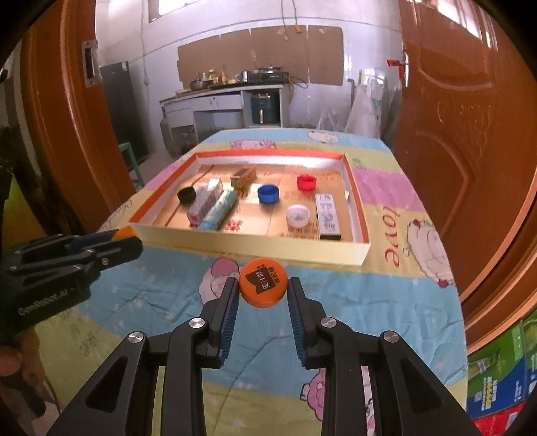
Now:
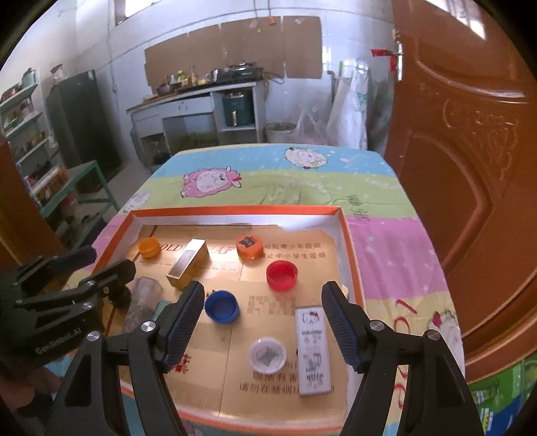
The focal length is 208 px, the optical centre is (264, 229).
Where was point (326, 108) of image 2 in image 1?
[345, 112]
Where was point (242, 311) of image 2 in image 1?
[281, 198]
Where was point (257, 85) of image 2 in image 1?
[284, 88]
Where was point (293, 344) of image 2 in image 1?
[314, 212]
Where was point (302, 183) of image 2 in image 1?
[320, 149]
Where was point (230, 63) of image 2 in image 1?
[259, 66]
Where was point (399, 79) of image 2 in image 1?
[406, 86]
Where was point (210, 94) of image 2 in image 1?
[241, 92]
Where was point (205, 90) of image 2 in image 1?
[236, 89]
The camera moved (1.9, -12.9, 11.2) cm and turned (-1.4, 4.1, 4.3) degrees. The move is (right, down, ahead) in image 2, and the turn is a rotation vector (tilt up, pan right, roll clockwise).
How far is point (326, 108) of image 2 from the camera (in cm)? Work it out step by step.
Match in image 1: (345, 112)
Lens distortion: too large to triangulate
Estimated depth ≈ 159.3 cm
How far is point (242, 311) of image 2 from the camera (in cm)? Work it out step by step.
Match in image 1: (281, 198)
Lens distortion: small
Without the rotation = (281, 198) rotated by (1.4, -4.1, -4.3) degrees = (264, 192)
Disparity in y = 192 - 311 = -119 px
Pixels from centre = 192 - 229 = -37 px
Depth = (focal length * move down - pixels from centre * move ahead) / disparity = (208 * (-12.9) - (-37) * 11.2) / (-119) = (-2683.2 - (-414.4)) / (-119) = -2268.8 / (-119) = 19.1 cm
